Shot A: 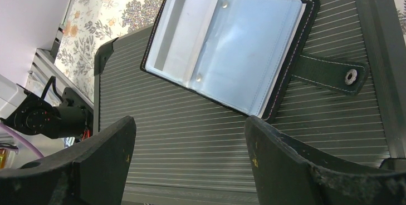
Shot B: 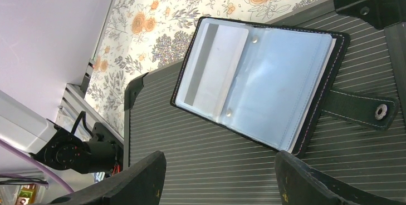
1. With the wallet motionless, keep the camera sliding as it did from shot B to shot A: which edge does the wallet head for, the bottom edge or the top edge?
The top edge
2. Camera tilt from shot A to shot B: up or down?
Up
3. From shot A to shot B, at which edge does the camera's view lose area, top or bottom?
Bottom
